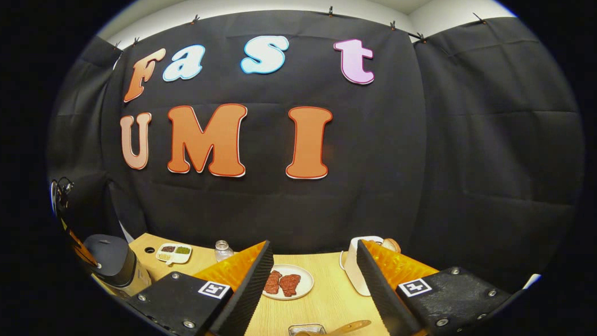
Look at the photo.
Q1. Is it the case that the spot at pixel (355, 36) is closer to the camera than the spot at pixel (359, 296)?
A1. No

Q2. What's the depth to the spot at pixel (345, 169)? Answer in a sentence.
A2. The camera is separated from the spot at pixel (345, 169) by 0.725 m.

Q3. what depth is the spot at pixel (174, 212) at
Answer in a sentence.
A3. From the lens, the spot at pixel (174, 212) is about 0.699 m away.

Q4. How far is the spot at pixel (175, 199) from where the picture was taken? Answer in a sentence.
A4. Relative to the camera, the spot at pixel (175, 199) sits at a depth of 0.688 m.

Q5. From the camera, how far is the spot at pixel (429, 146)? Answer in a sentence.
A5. From where the picture was taken, the spot at pixel (429, 146) is about 0.719 m away.

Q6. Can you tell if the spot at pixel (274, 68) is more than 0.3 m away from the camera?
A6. Yes

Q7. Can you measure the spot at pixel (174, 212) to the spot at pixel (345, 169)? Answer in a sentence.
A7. Going straight from the spot at pixel (174, 212) to the spot at pixel (345, 169) covers 0.821 m.

